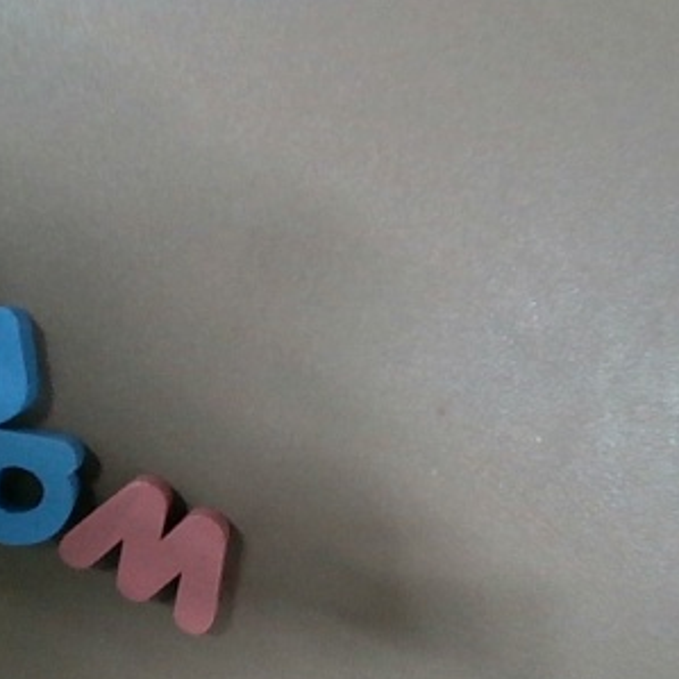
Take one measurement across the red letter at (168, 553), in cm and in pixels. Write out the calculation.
True size ≈ 3.0 cm
Endpoints: (95, 511), (221, 583)
Size in the image = √((221 − 95)² + (583 − 511)²) = 145 px
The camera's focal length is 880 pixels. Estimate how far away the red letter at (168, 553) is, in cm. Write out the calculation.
Depth = focal length × true size ÷ size in the image = 880 × 3.0 ÷ 145 = 18.2 cm
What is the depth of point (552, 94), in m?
0.183
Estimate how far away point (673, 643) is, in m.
0.193
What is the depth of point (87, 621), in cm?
19.1
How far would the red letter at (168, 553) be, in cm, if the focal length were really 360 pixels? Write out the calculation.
Depth = focal length × true size ÷ size in the image = 360 × 3.0 ÷ 145 = 7.4 cm
